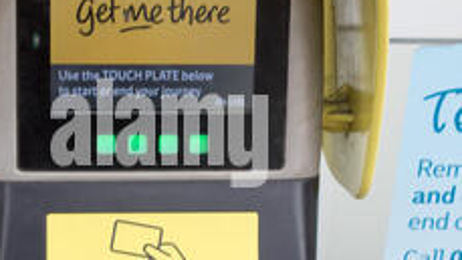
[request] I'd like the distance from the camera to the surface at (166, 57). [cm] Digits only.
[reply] 105.9
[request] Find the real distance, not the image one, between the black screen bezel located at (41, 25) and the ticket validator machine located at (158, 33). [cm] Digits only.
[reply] 7.4
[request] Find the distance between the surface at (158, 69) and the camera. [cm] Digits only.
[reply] 106.2
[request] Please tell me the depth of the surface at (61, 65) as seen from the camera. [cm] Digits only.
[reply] 105.6
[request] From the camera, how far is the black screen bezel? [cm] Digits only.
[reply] 104.8
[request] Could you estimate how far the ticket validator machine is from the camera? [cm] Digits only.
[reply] 105.2
